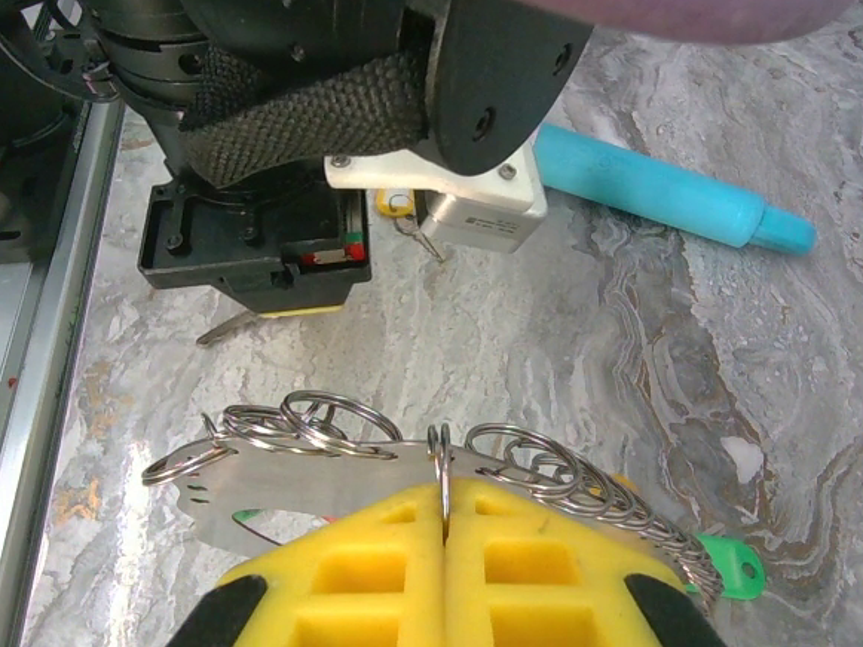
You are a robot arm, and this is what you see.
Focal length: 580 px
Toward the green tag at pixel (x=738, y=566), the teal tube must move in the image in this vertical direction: down.
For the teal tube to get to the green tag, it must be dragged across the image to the right.
